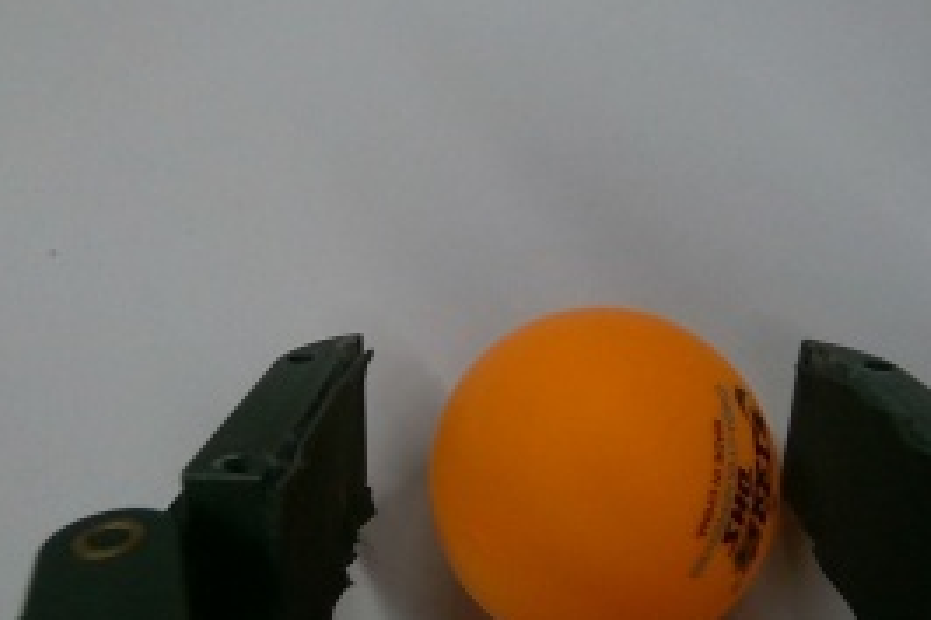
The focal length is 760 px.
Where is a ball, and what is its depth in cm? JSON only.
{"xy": [607, 481], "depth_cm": 7.4}
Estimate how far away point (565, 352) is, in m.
0.08
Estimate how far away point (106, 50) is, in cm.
15.5
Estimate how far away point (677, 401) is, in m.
0.08
